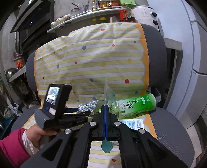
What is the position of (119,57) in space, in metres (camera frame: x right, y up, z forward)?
(0.050, 0.103, 0.252)

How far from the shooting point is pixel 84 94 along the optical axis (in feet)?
1.026

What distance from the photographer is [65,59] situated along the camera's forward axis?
270 mm

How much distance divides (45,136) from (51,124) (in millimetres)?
59

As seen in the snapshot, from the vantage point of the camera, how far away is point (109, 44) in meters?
0.245

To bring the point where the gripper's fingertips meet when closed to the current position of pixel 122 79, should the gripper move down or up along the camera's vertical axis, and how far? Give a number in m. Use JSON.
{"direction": "up", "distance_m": 0.068}

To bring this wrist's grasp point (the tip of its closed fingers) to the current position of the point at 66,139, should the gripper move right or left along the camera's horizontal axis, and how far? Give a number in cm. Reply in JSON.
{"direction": "left", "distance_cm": 3.4}

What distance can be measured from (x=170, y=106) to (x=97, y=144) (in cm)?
57.8

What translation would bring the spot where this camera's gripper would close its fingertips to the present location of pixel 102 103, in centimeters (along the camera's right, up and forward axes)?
(-0.8, -2.1, 16.1)

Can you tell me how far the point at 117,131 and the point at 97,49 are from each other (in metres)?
0.252

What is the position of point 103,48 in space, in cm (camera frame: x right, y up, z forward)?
(-0.4, 13.5, 24.8)

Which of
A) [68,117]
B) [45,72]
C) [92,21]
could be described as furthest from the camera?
[92,21]

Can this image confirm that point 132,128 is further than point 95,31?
No

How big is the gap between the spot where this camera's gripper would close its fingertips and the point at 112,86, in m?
0.164

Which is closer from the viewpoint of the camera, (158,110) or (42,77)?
(158,110)

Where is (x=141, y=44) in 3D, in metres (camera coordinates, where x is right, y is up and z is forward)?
(0.135, 0.157, 0.232)

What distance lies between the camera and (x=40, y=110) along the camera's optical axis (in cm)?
15.2

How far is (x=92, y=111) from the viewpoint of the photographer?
279 millimetres

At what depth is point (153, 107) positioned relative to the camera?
245mm

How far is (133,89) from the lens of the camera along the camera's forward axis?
11.37 inches

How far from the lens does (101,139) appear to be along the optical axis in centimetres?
6.7

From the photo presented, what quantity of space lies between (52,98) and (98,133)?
0.153 m

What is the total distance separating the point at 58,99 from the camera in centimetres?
15.3

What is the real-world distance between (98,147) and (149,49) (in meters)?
0.359

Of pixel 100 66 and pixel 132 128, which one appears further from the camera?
pixel 100 66

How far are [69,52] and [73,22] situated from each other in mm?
591

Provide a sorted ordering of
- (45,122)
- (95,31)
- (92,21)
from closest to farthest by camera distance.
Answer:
(45,122)
(95,31)
(92,21)
